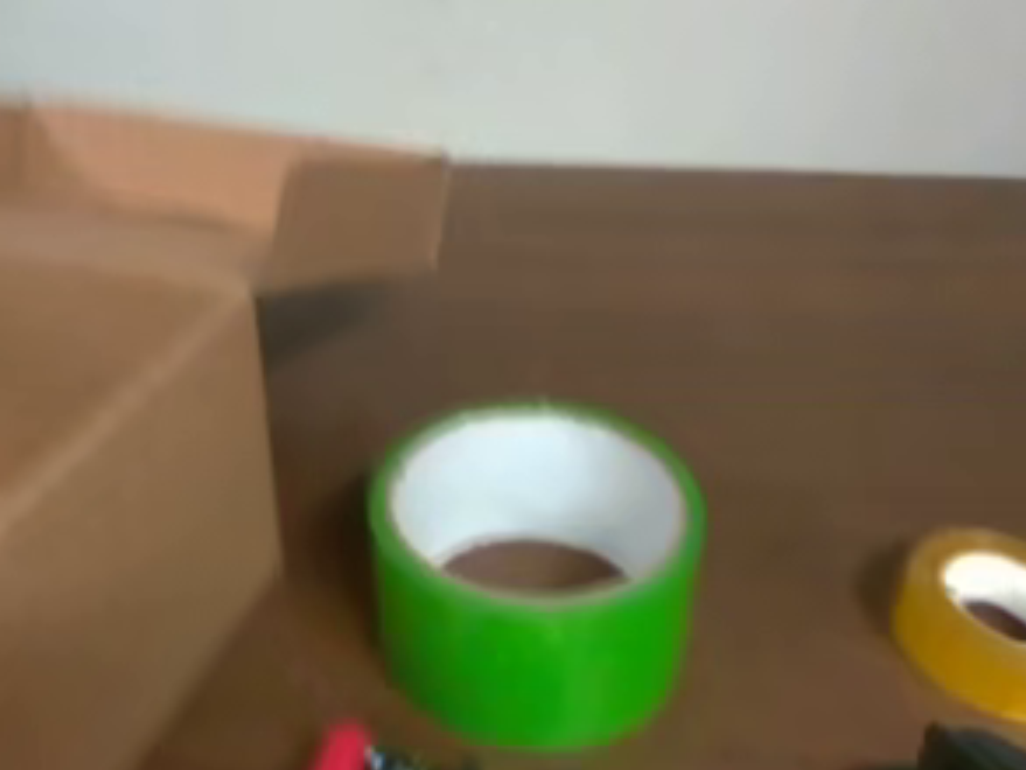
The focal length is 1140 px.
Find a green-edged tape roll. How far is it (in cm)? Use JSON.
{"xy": [544, 670], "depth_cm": 28.0}
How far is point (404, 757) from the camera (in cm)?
27.9
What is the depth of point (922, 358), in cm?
44.6
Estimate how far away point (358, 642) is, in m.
0.332
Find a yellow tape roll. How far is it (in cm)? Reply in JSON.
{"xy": [1003, 617], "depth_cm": 32.0}
